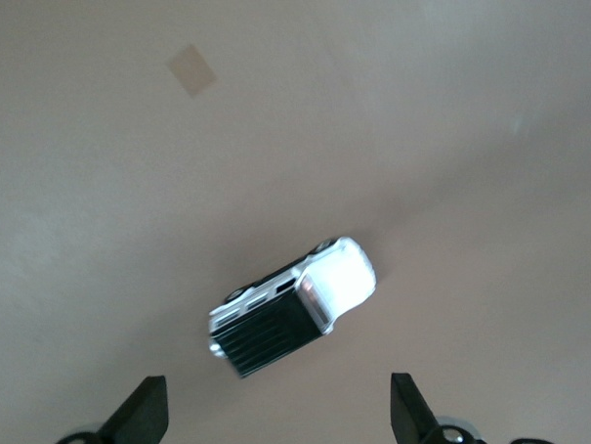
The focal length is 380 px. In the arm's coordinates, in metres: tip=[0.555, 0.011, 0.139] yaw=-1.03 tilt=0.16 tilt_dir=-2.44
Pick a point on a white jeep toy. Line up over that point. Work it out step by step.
White jeep toy: pixel (290, 305)
Spot straight below the gripper: (286, 290)
Error right in the picture ≈ 0.002 m
Error up in the picture ≈ -0.010 m
Picture right, in the arm's axes = (cos(yaw), sin(yaw)) = (cos(-1.03), sin(-1.03)) = (0.515, -0.857)
Picture up, in the arm's axes = (-sin(yaw), cos(yaw)) = (0.857, 0.515)
Move = error right * picture right + error up * picture up = 0.002 * (0.515, -0.857) + (-0.010) * (0.857, 0.515) = (-0.008, -0.007) m
Goal = tip + move = (0.555, 0.011) + (-0.008, -0.007) = (0.547, 0.004) m
Distance to move = sqrt((-0.008)^2 + (-0.007)^2) = 0.011 m
Lined up to begin with (within 0.02 m)? 0.011 < 0.02, so yes
